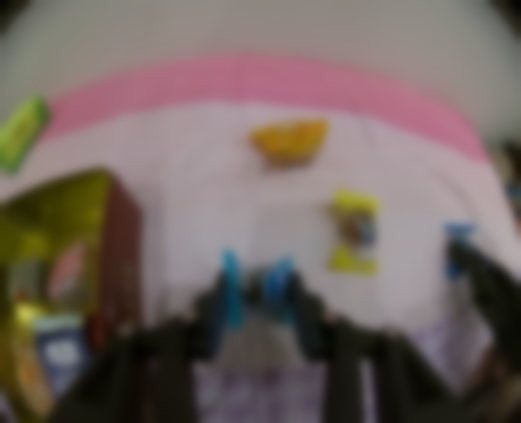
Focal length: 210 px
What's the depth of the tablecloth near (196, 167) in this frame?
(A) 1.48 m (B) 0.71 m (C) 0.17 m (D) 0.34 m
C
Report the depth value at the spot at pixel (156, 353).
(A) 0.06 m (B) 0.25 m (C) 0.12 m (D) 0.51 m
A
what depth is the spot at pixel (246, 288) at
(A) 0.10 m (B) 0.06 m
A
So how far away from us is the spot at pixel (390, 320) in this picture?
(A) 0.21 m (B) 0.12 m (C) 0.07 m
B
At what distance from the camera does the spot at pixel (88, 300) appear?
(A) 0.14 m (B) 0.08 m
B
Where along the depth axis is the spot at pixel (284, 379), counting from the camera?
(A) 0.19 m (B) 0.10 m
B
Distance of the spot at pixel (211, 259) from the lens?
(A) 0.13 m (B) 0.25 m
A
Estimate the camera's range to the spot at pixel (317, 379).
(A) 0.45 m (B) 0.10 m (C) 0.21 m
B
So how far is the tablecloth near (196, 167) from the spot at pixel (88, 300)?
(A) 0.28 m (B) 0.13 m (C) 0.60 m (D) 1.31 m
B
